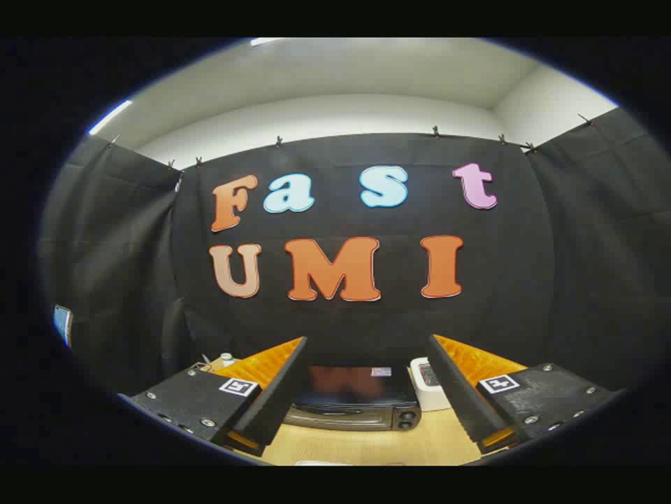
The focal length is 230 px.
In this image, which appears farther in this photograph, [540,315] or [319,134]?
[319,134]

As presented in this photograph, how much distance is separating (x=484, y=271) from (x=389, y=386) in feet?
2.156

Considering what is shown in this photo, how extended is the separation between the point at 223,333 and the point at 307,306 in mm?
528

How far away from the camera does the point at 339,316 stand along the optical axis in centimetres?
90.6

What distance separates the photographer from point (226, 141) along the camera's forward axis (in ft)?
4.341

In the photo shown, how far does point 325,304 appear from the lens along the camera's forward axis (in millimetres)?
921

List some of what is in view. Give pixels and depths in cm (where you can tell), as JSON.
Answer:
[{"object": "wooden table", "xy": [363, 444]}, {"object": "small white bottle", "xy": [225, 360]}, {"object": "white boxy appliance", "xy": [428, 385], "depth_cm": 48.0}, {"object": "dark toaster oven", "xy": [354, 399], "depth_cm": 45.4}]

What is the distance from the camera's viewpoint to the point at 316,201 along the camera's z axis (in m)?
0.947

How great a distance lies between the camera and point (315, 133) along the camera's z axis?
125.6 cm

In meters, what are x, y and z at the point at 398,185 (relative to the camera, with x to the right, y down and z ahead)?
(0.255, -0.320, 0.893)

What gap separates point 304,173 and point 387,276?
62.5 centimetres

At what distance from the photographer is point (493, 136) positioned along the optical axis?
44.88 inches

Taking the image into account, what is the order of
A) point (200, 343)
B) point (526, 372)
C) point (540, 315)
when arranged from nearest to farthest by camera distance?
point (526, 372) → point (540, 315) → point (200, 343)

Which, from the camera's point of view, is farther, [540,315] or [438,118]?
[438,118]

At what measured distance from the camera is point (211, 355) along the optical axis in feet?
3.345

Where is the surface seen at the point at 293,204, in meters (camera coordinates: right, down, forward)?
(-0.186, -0.232, 0.960)

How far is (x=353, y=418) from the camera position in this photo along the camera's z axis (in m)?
0.422

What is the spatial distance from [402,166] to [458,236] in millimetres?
417
